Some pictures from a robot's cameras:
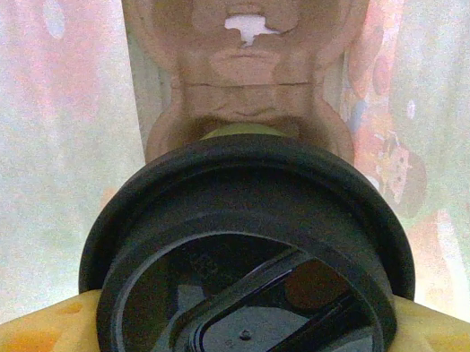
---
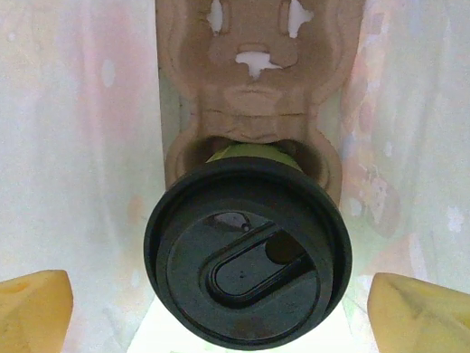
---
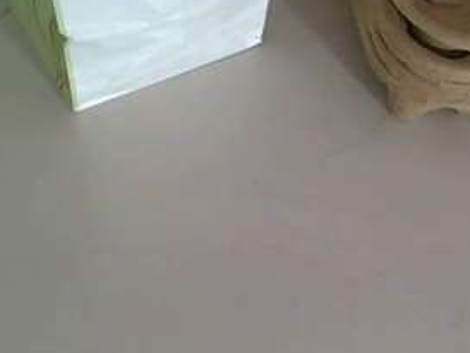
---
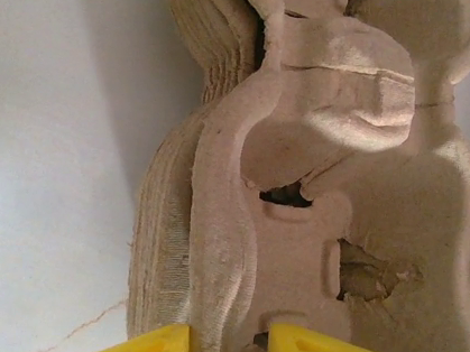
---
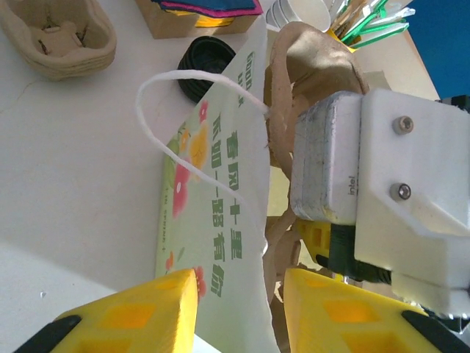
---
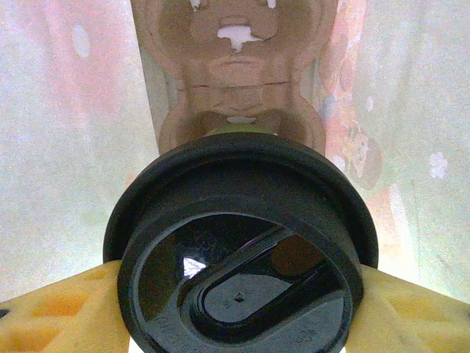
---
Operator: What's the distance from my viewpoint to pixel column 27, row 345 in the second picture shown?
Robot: 0.074 m
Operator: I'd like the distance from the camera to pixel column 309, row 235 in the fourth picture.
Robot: 0.147 m
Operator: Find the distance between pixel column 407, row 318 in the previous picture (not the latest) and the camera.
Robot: 0.061 m
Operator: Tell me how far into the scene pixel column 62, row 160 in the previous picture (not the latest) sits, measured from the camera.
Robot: 0.343 m
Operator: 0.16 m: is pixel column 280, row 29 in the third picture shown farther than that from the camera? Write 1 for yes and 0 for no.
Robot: 1
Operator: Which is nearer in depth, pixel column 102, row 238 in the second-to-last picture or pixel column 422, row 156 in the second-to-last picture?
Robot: pixel column 422, row 156 in the second-to-last picture
